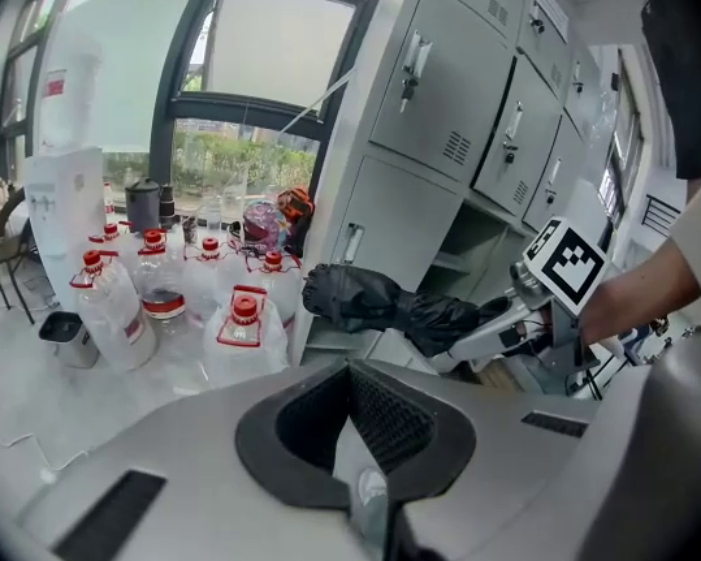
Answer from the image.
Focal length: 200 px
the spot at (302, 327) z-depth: 0.61 meters
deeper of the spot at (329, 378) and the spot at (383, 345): the spot at (383, 345)
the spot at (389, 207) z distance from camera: 0.44 meters
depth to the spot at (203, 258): 0.67 meters
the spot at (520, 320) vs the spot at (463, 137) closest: the spot at (520, 320)
